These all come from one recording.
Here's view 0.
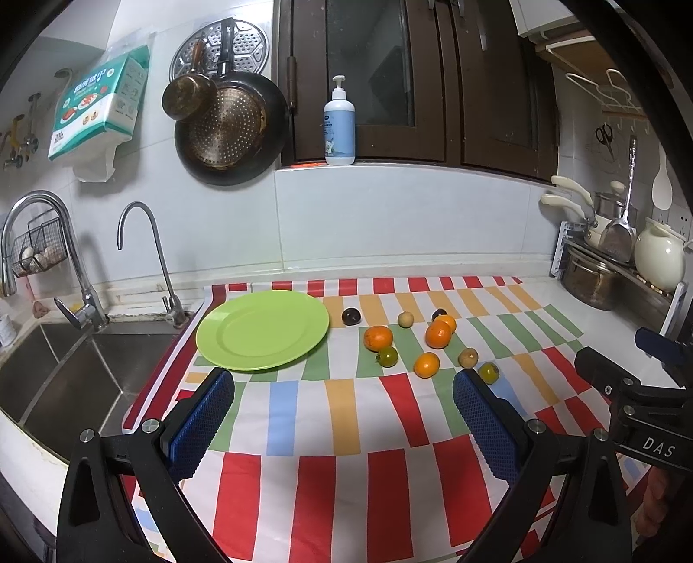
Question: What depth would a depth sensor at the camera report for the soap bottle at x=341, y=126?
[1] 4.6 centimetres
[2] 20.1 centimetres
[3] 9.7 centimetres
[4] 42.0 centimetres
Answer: [4] 42.0 centimetres

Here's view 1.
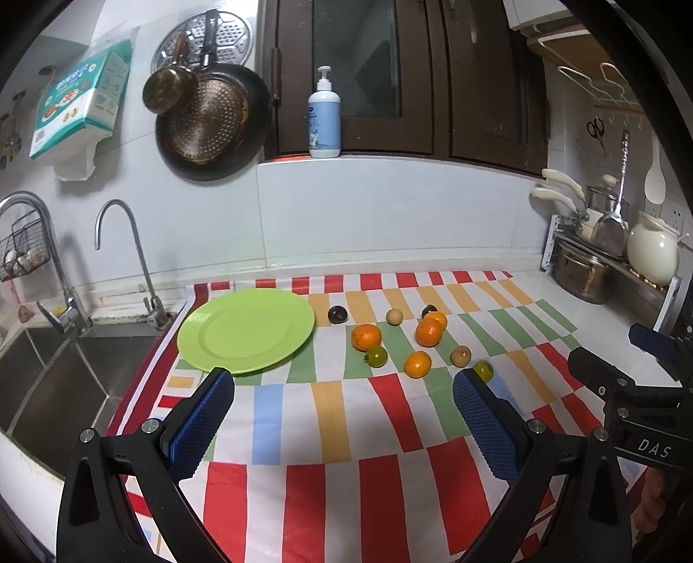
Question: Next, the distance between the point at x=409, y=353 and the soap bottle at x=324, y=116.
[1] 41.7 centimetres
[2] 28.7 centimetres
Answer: [1] 41.7 centimetres

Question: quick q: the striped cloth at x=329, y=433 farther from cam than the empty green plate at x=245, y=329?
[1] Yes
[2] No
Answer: [2] No

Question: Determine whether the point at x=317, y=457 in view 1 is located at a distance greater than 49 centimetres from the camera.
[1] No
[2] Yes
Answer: [1] No

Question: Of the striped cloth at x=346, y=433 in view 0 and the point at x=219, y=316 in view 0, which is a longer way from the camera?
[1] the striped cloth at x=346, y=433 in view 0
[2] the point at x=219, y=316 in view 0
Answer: [2] the point at x=219, y=316 in view 0

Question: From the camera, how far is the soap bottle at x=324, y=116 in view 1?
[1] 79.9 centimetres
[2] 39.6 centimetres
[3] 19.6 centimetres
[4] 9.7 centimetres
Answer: [2] 39.6 centimetres

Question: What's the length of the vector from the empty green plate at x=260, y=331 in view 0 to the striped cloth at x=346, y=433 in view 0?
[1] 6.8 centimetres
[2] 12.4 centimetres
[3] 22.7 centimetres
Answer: [3] 22.7 centimetres

